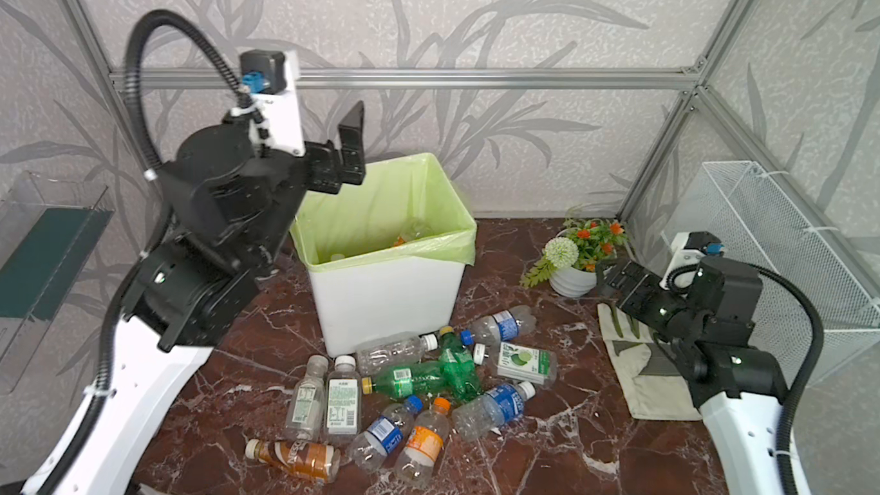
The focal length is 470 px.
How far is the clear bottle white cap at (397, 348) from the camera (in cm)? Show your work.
Edge pixels: (356, 361), (438, 336)
Actual span: about 17.5 cm
Apparent span = sqrt((438 - 356)^2 + (361 - 336)^2) = 86 px
Distance = focal length * actual span / apparent span = 470 * 17.5 / 86 = 95.6 cm
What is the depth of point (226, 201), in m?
0.356
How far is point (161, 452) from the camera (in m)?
0.864
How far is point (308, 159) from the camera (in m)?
0.451
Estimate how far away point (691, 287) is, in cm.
57.3
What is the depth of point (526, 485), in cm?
82.4
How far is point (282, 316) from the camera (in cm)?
105.3
